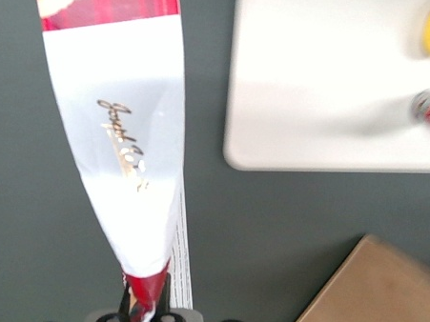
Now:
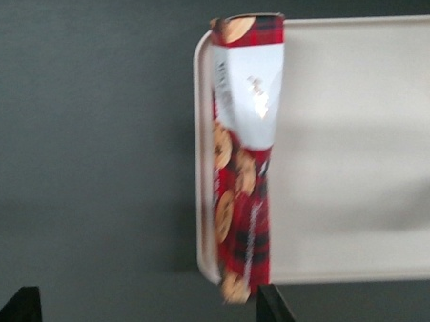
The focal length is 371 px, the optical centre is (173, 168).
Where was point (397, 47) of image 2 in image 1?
[376, 2]
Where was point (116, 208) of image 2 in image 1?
hidden
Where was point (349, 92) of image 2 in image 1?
[341, 33]
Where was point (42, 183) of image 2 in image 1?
hidden
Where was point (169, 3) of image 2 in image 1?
out of view
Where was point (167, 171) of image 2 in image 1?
[209, 82]
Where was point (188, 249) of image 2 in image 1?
[218, 142]
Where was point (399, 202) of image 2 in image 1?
[367, 116]
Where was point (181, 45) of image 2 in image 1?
out of view
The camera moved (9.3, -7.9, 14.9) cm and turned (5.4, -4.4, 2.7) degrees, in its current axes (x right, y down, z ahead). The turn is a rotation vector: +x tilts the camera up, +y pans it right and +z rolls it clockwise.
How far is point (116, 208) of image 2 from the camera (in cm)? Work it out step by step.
In image 1: hidden, so can't triangulate
Estimated depth ≈ 38.6 cm
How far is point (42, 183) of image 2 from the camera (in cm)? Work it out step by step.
In image 1: hidden, so can't triangulate
Estimated depth ≈ 37.9 cm
